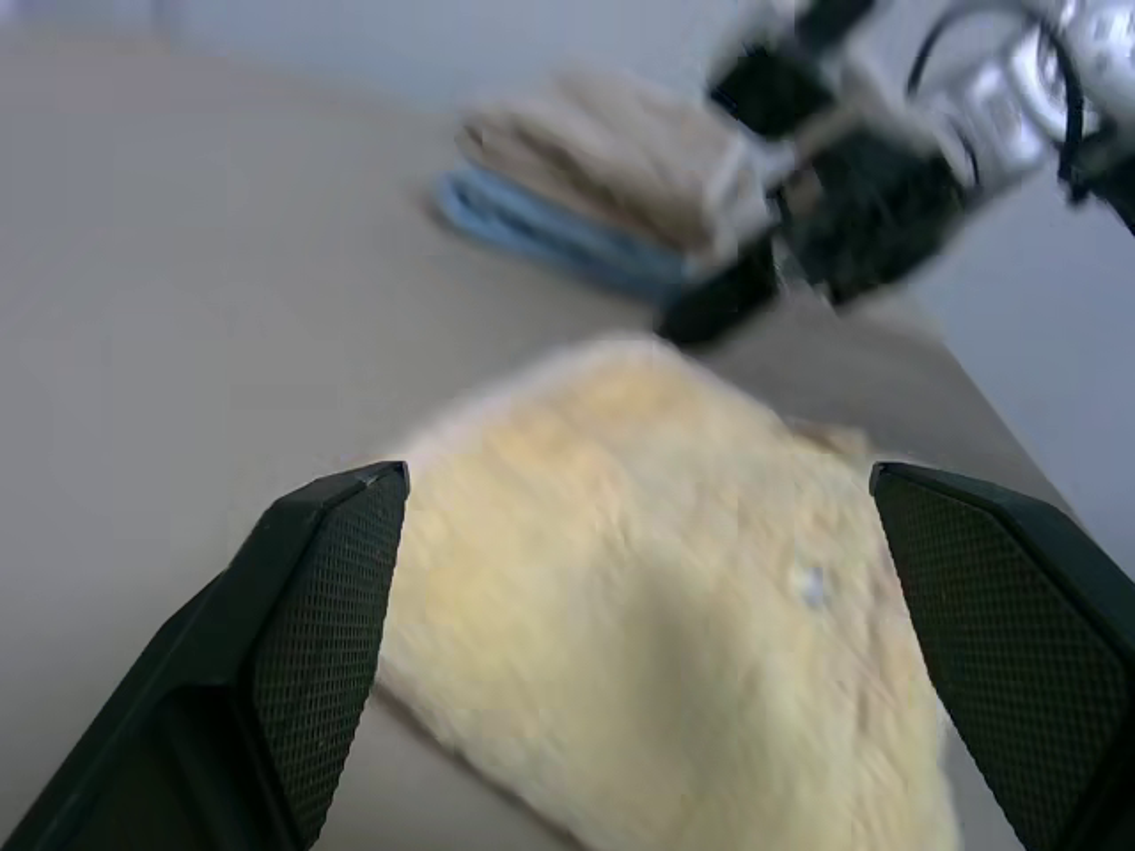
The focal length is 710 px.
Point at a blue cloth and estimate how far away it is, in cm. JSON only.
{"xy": [483, 202], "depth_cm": 38.2}
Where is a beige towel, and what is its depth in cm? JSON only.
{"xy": [641, 158], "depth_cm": 35.4}
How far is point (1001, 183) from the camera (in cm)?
28.6
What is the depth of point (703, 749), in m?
0.138
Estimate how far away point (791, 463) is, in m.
0.234
